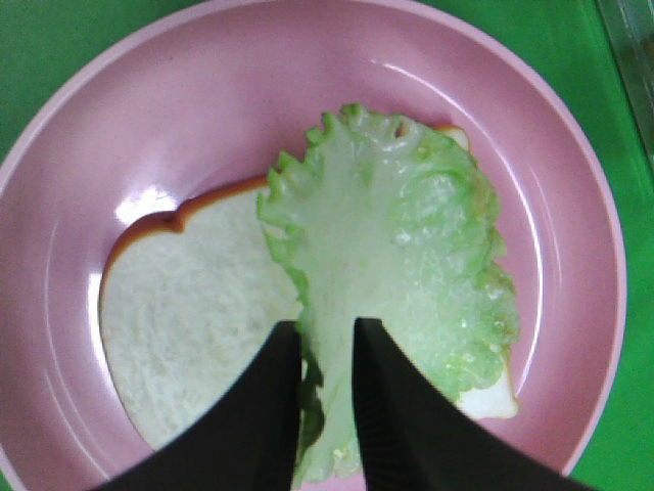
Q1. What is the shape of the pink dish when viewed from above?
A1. Round

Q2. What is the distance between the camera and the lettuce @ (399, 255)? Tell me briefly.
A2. Depth: 14.6 centimetres.

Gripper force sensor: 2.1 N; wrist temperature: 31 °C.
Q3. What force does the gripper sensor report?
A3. The gripper force sensor reports 2.1 N.

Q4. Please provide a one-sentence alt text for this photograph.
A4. A dark two-fingered gripper reaches over a lettuce leaf lying on bread in a pink dish on a green surface.

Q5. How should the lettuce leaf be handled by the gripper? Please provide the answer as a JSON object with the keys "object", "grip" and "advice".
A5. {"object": "lettuce leaf", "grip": "gentle", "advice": "Pinch lightly and move slowly to avoid tearing or crushing the leaf."}

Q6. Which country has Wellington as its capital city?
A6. Wellington is the capital city of New Zealand.

